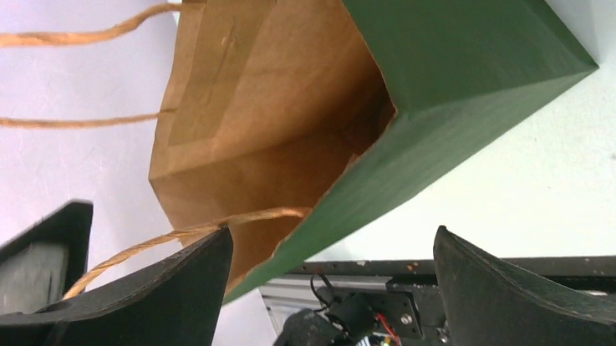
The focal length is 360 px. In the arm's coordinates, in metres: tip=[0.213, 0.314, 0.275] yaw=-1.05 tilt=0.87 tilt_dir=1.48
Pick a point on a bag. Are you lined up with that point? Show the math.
Bag: pixel (297, 131)
Where the gripper would land if lowered vertically: (537, 130)
Gap right in the image ≈ -0.169 m
Gap up in the image ≈ -0.008 m
Image right, in the arm's axes = (cos(yaw), sin(yaw)) = (cos(-1.05), sin(-1.05)) = (0.498, -0.867)
Image up, in the arm's axes = (-sin(yaw), cos(yaw)) = (0.867, 0.498)
Move = gap right * image right + gap up * image up = -0.169 * (0.498, -0.867) + (-0.008) * (0.867, 0.498) = (-0.091, 0.143) m
Goal = tip + move = (0.213, 0.314) + (-0.091, 0.143) = (0.122, 0.457) m
Distance to move = sqrt((-0.091)^2 + 0.143^2) = 0.169 m
Lined up (within 0.02 m)? 0.169 >= 0.02, so no
